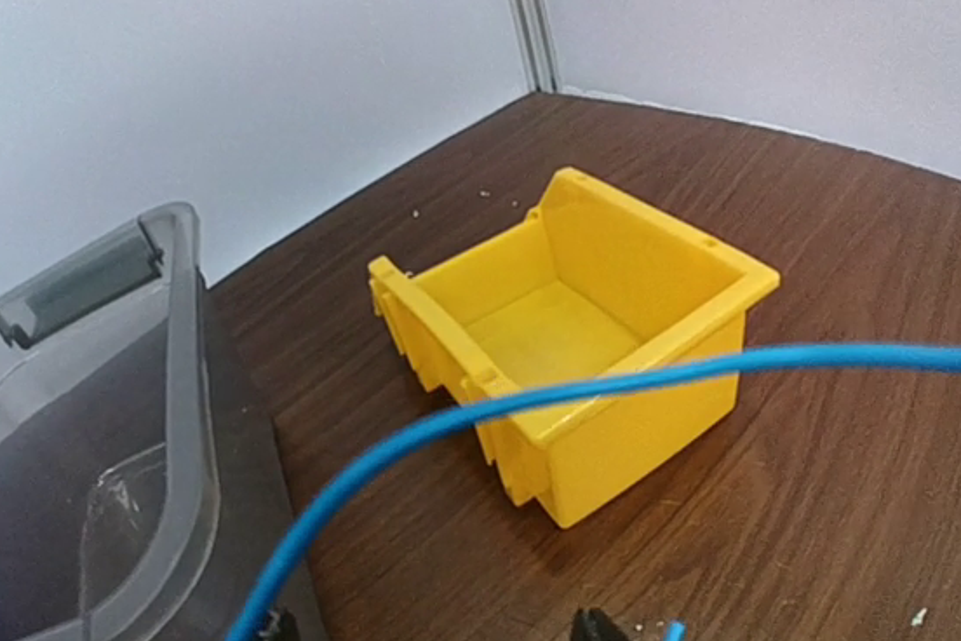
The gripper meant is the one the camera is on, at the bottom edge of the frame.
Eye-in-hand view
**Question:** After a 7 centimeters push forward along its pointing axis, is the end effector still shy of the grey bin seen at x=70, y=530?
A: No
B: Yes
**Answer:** B

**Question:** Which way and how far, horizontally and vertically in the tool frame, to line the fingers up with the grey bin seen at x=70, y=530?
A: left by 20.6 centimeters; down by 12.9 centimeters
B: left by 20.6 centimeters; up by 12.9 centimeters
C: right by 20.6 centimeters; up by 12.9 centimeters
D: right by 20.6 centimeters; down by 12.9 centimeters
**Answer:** A

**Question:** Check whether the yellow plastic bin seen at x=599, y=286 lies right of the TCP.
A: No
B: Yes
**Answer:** B

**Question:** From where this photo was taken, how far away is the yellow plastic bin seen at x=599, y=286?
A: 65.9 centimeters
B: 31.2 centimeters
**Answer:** B

